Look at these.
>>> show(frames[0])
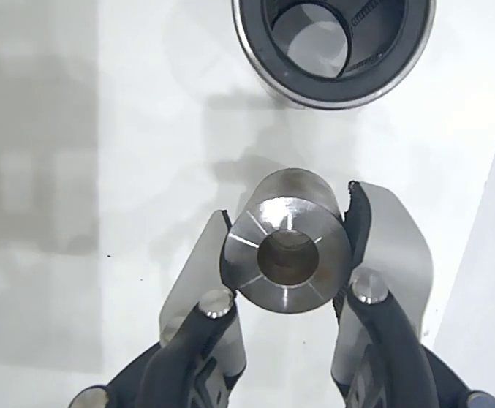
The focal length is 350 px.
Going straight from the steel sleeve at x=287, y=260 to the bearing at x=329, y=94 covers 4.7 cm.
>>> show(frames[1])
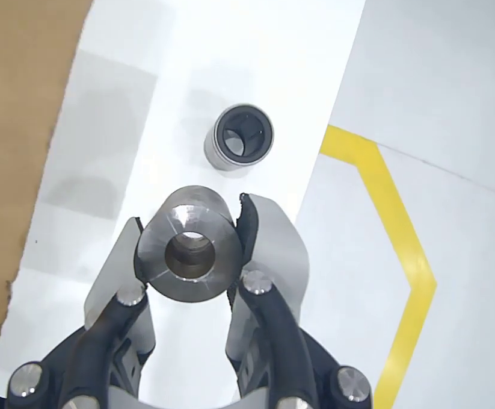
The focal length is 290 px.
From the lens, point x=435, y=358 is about 113.3 cm away.
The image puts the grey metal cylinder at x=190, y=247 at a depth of 10.9 cm.
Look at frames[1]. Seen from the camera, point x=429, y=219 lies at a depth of 110.5 cm.
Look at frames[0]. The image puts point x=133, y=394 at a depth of 8.1 cm.
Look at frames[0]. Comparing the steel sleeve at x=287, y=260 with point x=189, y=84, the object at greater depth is point x=189, y=84.
